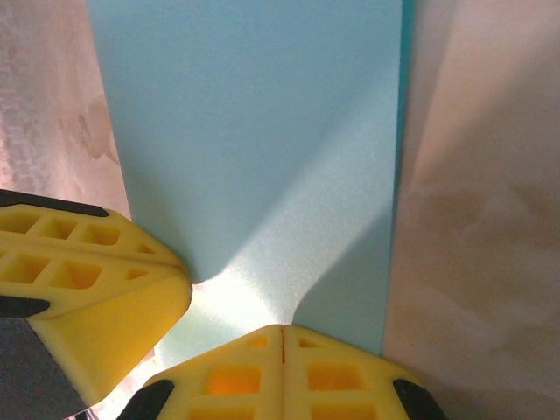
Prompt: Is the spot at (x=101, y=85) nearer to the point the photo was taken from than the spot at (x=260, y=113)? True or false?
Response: false

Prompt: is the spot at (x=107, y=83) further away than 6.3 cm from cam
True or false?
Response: true

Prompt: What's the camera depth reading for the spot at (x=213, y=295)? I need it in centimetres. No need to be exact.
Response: 11 cm

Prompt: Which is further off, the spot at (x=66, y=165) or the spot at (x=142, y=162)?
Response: the spot at (x=66, y=165)

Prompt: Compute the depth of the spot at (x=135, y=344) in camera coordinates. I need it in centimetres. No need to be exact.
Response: 10 cm

